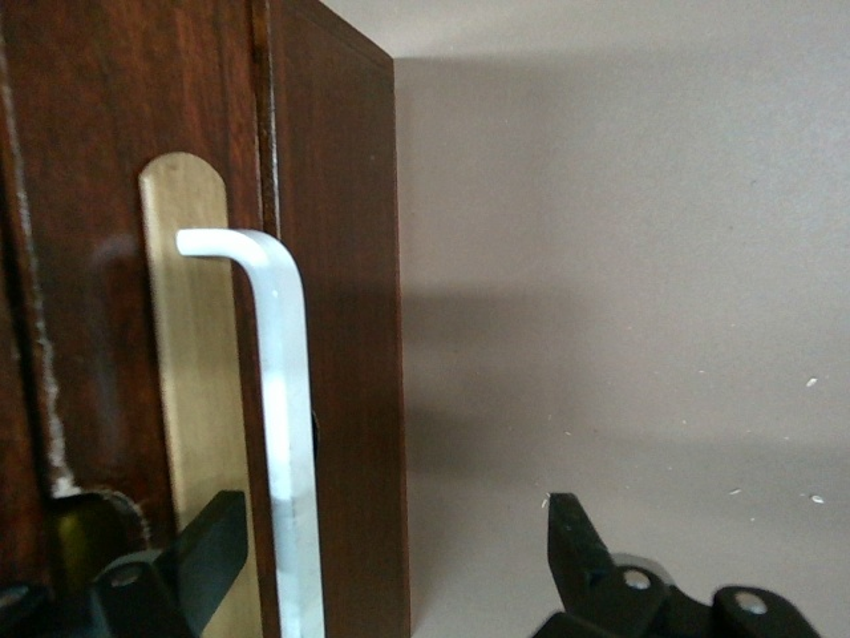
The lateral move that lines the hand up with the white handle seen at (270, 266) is 3 cm left.
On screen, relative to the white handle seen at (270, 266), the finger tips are lower.
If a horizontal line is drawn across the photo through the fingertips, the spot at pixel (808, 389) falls above it.
